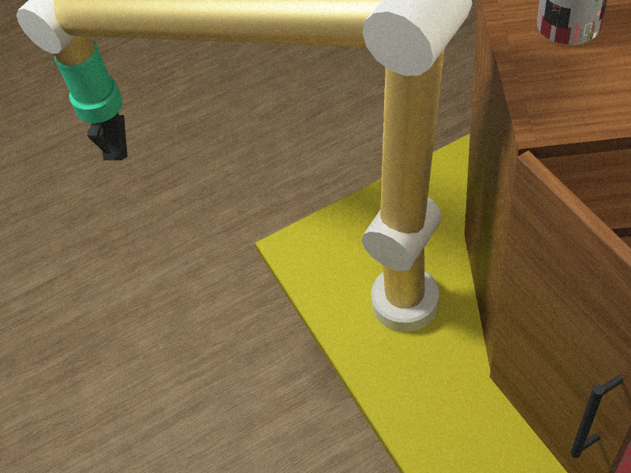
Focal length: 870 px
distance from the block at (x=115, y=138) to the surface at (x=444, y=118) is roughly 1.42m
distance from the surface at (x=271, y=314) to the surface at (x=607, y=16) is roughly 1.49m
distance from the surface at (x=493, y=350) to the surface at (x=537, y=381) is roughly 0.10m
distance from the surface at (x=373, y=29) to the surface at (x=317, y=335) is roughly 0.57m
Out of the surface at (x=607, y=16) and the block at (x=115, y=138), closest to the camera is the surface at (x=607, y=16).
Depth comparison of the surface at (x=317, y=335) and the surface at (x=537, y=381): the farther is the surface at (x=317, y=335).
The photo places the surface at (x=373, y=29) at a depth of 0.82m.
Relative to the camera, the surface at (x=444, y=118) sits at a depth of 2.61m.
